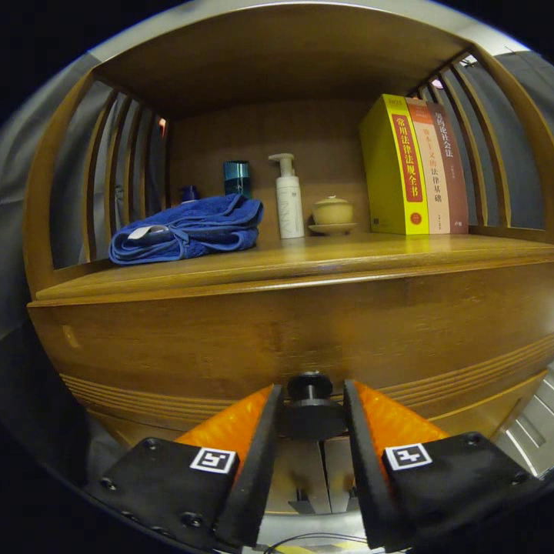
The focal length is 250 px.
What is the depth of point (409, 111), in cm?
30.8
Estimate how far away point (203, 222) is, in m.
0.280
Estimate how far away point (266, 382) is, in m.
0.148
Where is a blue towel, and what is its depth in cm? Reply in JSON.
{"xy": [208, 225], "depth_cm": 28.1}
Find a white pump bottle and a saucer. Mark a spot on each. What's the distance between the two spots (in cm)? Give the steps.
White pump bottle: at (290, 193), depth ≈ 47.4 cm
Saucer: at (338, 228), depth ≈ 46.6 cm
Gap in the image plane ≈ 12.7 cm
Depth gap = 47.4 − 46.6 = 0.8 cm
Straight-line distance = √(gap in the image plane² + depth gap²) = √(12.7² + 0.8²) = 12.7 cm
